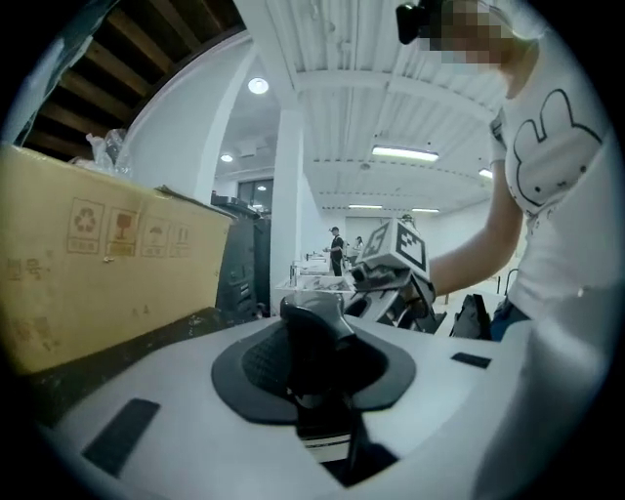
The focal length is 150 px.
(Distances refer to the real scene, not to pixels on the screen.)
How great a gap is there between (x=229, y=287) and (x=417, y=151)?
2981 mm

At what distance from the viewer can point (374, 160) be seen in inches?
107.65

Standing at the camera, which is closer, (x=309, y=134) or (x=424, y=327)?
(x=424, y=327)

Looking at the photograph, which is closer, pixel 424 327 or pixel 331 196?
pixel 424 327

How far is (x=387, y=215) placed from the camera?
4.598m

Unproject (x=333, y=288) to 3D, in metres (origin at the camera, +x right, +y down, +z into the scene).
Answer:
(0.184, 0.340, 1.105)

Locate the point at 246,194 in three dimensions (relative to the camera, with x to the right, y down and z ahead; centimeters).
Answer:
(-188.7, -149.9, 407.4)

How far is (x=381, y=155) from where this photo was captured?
2.541 metres

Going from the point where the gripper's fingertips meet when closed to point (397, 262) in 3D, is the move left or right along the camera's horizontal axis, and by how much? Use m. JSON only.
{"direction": "right", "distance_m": 0.089}

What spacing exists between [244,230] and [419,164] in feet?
12.113

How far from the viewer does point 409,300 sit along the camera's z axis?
144mm

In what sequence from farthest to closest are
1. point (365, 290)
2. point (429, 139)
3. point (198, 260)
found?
point (429, 139) → point (198, 260) → point (365, 290)

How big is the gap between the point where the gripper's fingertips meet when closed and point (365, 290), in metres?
0.100

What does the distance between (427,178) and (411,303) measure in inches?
172.82

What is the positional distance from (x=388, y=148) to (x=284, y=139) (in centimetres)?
160.8

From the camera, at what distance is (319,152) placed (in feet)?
8.662

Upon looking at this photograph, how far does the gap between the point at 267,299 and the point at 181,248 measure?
1212mm

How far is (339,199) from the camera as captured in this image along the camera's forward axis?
14.572 ft

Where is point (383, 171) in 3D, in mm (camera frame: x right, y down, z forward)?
(1748, -1752, 3074)

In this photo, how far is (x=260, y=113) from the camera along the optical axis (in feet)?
6.128

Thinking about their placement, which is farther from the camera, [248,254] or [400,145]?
[400,145]

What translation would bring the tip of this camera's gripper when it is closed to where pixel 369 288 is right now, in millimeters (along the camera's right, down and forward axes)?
(70, 4, 70)

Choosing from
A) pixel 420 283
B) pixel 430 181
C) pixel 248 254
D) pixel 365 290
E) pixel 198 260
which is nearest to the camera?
pixel 420 283

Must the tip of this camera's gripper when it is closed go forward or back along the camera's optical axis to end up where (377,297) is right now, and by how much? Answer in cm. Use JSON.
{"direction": "forward", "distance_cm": 4.5}

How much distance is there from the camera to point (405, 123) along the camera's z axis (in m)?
1.627

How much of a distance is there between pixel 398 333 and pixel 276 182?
1.482 metres

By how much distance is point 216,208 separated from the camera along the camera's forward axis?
0.326 metres
